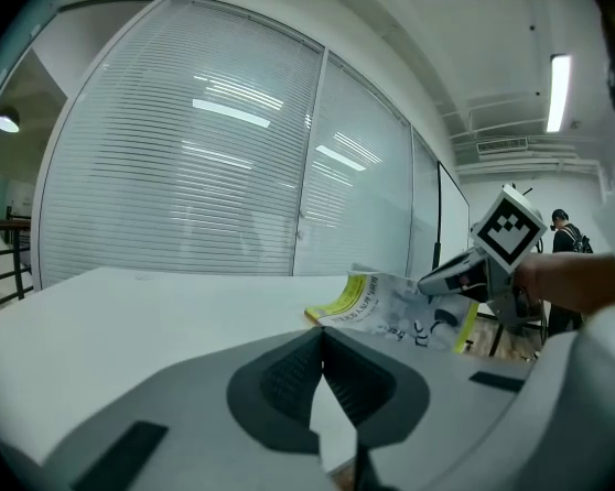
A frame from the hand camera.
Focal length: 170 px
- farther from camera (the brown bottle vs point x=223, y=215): No brown bottle in view
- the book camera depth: 0.26 metres
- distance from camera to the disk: Disk not visible
